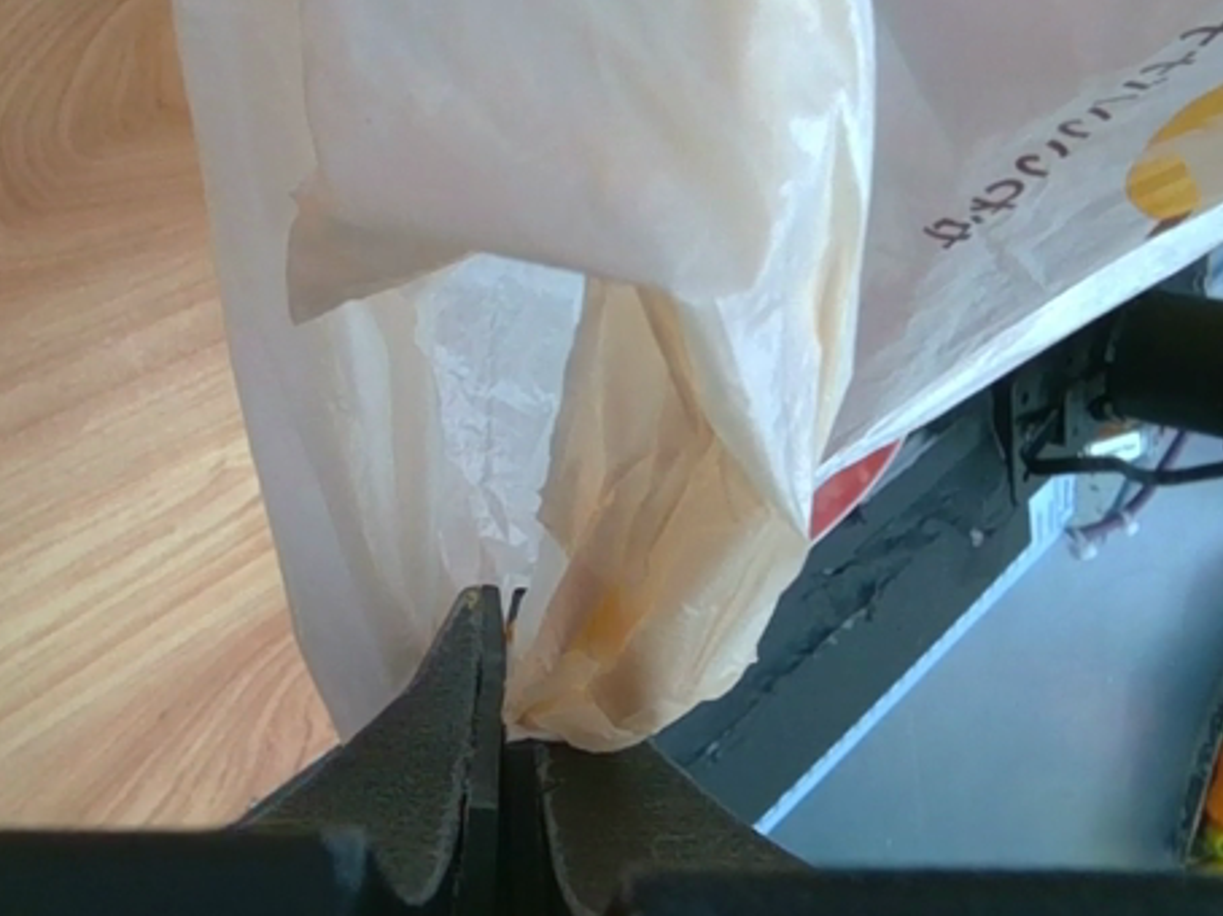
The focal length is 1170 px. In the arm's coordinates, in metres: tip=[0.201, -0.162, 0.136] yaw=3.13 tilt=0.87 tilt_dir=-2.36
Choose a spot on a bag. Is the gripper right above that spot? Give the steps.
Bag: at (707, 254)
Where the gripper would land: (105, 408)
Error right in the picture ≈ -0.025 m (as if seen from straight overhead; perspective puts the point's pixel right of the landing spot)
Error up in the picture ≈ 0.052 m
Picture right, in the arm's axes = (cos(yaw), sin(yaw)) = (cos(3.13), sin(3.13)) = (-1.000, 0.012)
Picture up, in the arm's axes = (-sin(yaw), cos(yaw)) = (-0.012, -1.000)
Move = error right · picture right + error up · picture up = -0.025 · (-1.000, 0.012) + 0.052 · (-0.012, -1.000) = (0.024, -0.052) m
Goal = tip + move = (0.201, -0.162) + (0.024, -0.052) = (0.225, -0.214) m
Length of the move = √(0.024² + (-0.052)²) = 0.057 m
Lined up (within 0.02 m)? 0.057 ≥ 0.02, so no
